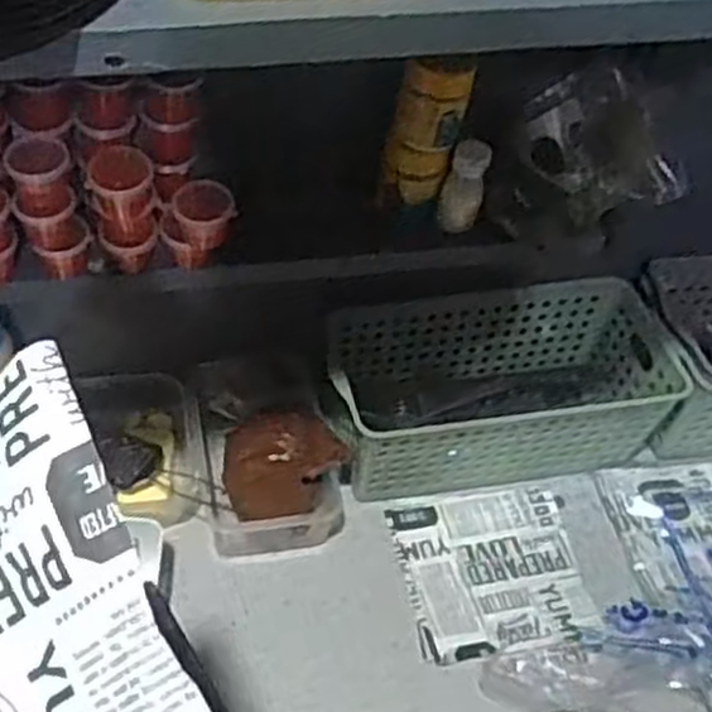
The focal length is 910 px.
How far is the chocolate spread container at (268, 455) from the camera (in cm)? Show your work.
Endpoints: (266, 353), (266, 555)
Physical size ≈ 17.2 cm
Size in the image = 555 − 353 = 202 px
Distance = focal length × physical size / size in the image = 910 × 17.2 / 202 = 77.5 cm
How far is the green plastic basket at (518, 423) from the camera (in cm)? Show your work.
Endpoints: (345, 405), (679, 358)
Physical size ≈ 29.3 cm
Size in the image = √((679 − 345)² + (405 − 358)²) = 337 px
Distance = focal length × physical size / size in the image = 910 × 29.3 / 337 = 79.1 cm
